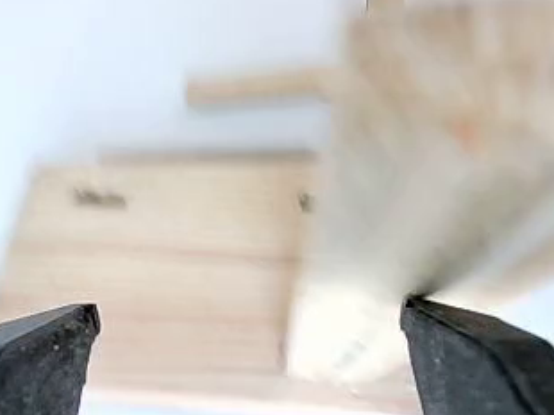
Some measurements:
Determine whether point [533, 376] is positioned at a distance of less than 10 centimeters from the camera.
yes
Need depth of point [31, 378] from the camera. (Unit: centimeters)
7.0
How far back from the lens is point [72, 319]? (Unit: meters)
0.089
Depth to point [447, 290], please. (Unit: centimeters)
9.5
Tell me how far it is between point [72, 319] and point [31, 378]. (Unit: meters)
0.019
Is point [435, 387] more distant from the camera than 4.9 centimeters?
yes
